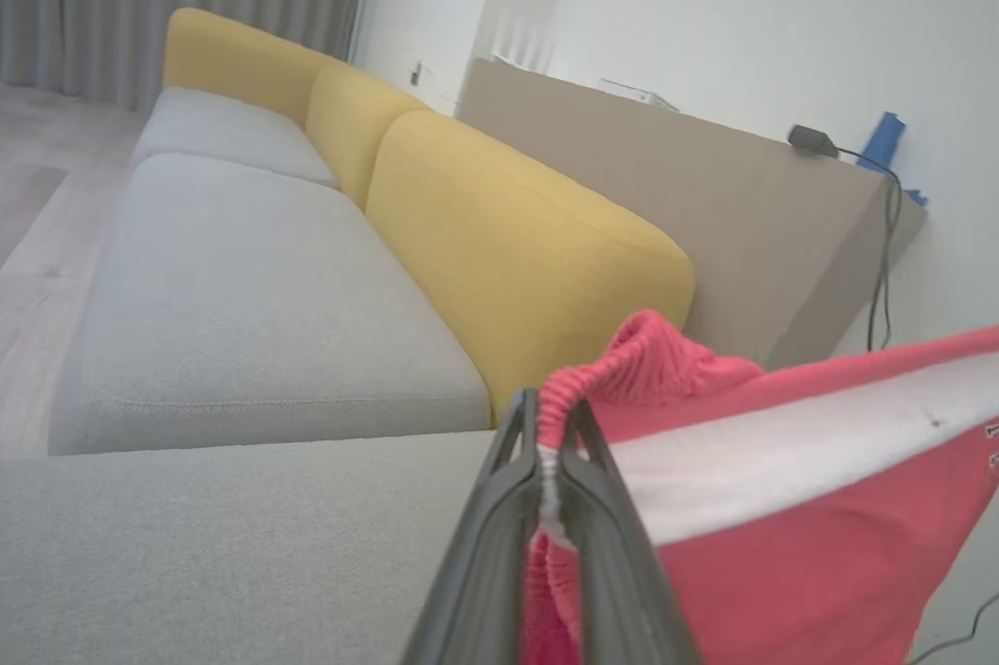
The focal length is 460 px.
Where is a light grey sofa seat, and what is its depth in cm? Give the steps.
Position in the image: (206, 124)
Edge pixels: (147, 124), (310, 144)
Size in pixels = √((310 − 147)² + (144 − 124)²) = 164 px
Actual size ≈ 55.7 cm
Distance = focal length × actual size ÷ size in pixels = 460 × 55.7 ÷ 164 = 156.2 cm
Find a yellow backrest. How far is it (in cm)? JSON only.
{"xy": [534, 261], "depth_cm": 80.7}
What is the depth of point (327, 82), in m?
2.049
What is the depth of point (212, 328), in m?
0.624
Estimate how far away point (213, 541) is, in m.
0.364
